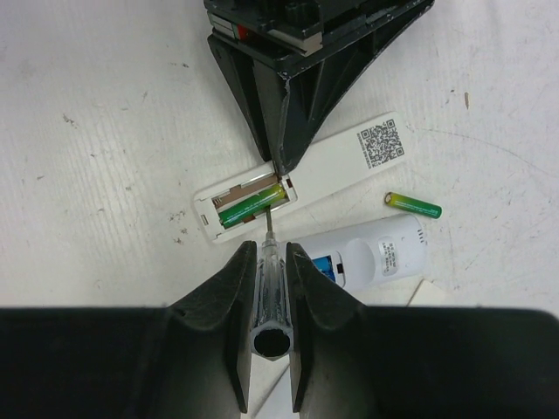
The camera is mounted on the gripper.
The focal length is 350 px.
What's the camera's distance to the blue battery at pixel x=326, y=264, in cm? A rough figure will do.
~23 cm
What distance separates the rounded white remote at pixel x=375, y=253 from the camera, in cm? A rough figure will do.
~23 cm
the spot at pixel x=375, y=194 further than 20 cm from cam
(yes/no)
yes
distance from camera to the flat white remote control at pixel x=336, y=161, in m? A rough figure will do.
~0.22 m
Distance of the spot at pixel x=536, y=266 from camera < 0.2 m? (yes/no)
no
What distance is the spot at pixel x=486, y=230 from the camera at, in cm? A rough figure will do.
~27 cm
